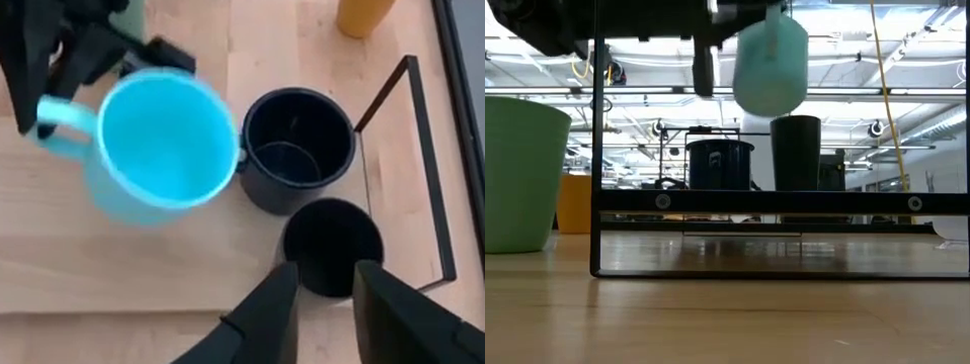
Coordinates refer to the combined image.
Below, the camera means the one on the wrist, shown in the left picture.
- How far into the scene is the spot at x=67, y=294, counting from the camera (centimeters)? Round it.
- The spot at x=67, y=294 sits about 42 cm away.
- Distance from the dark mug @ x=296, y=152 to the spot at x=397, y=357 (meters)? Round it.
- Looks like 0.43 m.
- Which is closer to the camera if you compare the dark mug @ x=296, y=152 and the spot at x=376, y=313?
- That's the spot at x=376, y=313.
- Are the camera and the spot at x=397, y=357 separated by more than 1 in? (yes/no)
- yes
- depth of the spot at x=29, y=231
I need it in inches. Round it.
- 17 in, roughly.
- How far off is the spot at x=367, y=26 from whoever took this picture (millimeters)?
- 611 mm, roughly.
